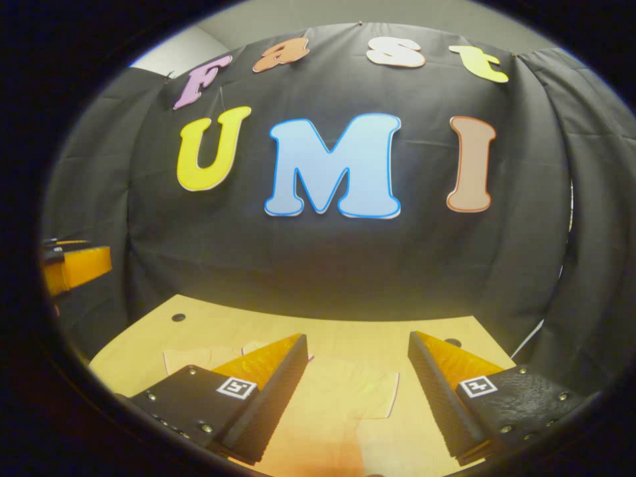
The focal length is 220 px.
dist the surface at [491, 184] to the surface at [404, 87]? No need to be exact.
431 mm.
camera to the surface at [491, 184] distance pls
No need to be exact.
445 mm.
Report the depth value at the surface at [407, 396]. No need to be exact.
287 mm.
